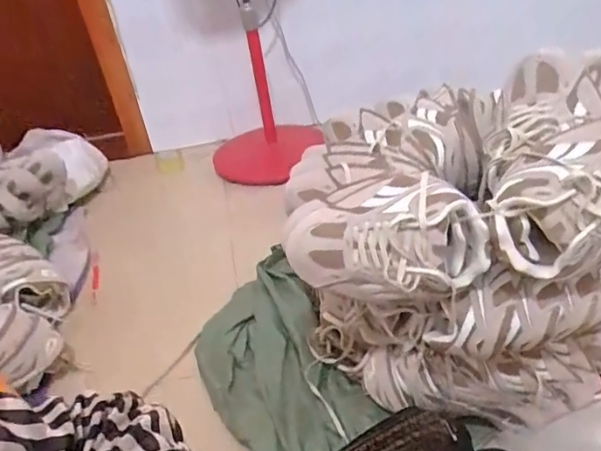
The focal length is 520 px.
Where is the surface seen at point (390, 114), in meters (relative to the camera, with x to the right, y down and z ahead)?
(0.159, -0.197, 0.904)

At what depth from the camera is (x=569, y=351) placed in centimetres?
80.7

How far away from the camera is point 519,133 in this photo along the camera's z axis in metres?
0.681

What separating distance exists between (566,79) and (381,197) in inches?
11.68

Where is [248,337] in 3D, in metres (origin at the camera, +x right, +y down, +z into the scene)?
(-0.114, 0.248, 1.146)

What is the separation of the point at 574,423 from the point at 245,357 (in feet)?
2.079

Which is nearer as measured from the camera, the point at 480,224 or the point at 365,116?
the point at 480,224

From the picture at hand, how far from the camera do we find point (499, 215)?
24.40 inches

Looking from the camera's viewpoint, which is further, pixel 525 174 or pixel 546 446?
pixel 546 446

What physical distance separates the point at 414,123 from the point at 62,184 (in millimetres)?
1498

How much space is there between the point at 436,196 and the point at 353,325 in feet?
1.035

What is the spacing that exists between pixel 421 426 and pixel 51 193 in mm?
1673

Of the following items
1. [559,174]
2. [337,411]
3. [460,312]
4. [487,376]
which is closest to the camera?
[559,174]

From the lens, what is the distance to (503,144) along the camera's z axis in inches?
27.20

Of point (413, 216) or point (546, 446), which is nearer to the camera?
point (413, 216)

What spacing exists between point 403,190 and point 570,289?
0.837 ft

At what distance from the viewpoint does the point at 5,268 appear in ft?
4.189

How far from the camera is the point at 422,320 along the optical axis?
79.7 centimetres

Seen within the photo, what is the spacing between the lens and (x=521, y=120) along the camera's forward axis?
70.6 centimetres

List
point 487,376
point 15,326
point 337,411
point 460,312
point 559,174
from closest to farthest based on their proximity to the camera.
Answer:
1. point 559,174
2. point 460,312
3. point 487,376
4. point 337,411
5. point 15,326

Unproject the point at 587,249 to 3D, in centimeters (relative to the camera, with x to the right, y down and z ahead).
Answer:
(33.7, 2.8, 59.0)

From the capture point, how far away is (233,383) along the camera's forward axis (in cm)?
104.1

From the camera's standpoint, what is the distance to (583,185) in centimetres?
58.1
